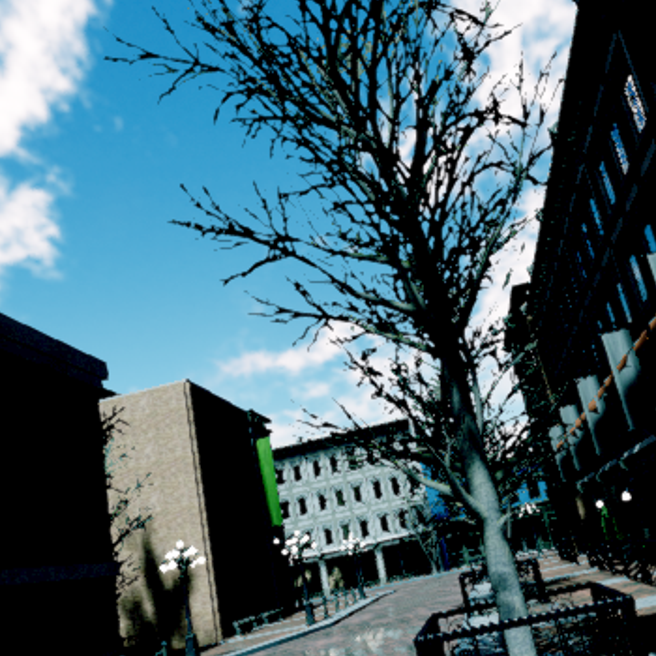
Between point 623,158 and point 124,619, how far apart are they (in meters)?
25.9

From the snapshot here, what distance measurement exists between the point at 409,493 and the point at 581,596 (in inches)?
1468

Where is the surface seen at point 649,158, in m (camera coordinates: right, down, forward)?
(7.43, -3.81, 13.72)

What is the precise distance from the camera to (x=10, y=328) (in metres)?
18.1

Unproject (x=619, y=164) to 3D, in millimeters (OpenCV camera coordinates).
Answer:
(7825, -4267, 15984)

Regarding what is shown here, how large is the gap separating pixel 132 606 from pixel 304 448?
28.2 m

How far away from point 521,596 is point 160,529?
78.1 ft

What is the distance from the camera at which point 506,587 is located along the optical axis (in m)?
5.88

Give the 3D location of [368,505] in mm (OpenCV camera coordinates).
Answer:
(3569, 15533, 50102)

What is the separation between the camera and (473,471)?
648cm

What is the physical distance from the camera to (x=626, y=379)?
1604cm

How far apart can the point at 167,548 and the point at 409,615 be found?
12260 mm

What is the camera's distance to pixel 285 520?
51.6 metres

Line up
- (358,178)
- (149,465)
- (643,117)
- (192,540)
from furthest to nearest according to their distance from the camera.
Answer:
1. (149,465)
2. (192,540)
3. (643,117)
4. (358,178)

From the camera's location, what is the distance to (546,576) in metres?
21.1

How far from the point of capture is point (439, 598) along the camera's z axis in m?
23.0

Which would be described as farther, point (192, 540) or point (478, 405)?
point (192, 540)

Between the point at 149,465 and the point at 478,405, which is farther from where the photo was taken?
the point at 149,465

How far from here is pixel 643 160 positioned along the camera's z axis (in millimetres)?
14033

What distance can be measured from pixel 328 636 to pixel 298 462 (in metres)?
35.1

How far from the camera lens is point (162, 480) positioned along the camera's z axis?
27.5m

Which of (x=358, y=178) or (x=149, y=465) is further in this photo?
(x=149, y=465)

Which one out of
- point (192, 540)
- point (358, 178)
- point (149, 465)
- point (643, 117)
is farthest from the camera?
point (149, 465)
